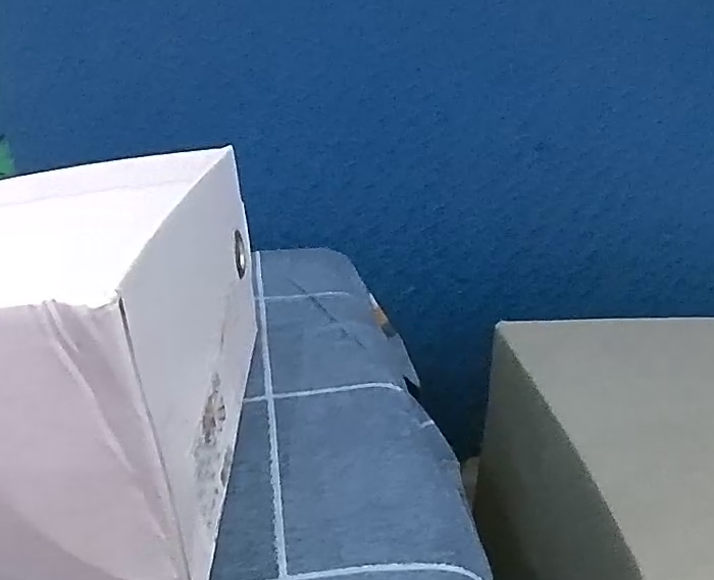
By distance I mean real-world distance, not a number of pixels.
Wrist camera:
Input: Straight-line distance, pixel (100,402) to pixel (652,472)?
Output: 0.27 metres.
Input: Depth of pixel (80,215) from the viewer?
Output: 0.34 metres.
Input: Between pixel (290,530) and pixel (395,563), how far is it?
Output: 0.04 metres.
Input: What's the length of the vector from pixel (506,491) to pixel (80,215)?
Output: 0.34 metres.
